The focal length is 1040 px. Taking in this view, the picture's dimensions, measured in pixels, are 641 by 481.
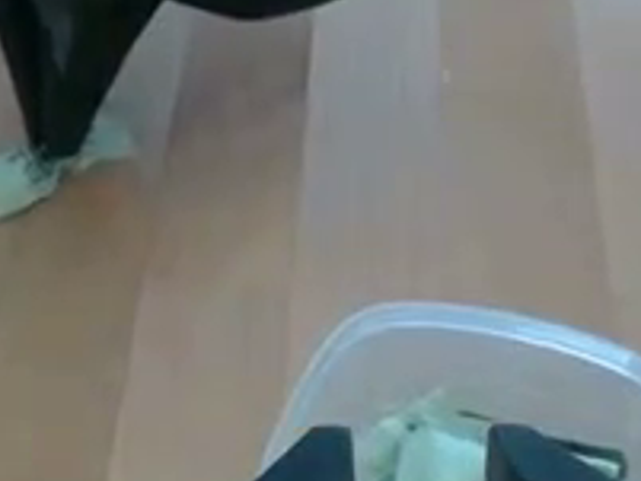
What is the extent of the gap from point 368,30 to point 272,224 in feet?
0.319

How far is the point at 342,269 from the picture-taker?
1.047 feet

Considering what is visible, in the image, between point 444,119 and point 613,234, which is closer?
point 613,234

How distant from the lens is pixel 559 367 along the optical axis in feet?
0.761

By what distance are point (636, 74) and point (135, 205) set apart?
176mm

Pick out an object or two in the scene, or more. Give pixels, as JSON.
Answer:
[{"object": "clear cup", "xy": [495, 402]}]

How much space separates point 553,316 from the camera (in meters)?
0.298

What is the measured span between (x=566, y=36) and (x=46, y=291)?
201 mm

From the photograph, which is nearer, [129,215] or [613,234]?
[613,234]

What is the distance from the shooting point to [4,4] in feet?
1.075

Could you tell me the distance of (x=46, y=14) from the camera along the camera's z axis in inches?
12.82

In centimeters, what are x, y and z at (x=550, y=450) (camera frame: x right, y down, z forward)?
(2.2, 2.0, 9.8)

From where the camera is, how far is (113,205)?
34.8 cm

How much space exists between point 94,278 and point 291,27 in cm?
13.0

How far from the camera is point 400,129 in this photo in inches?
13.95

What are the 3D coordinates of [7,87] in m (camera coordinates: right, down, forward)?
(-0.119, -0.058, 0.393)

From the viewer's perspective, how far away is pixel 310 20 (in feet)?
1.299
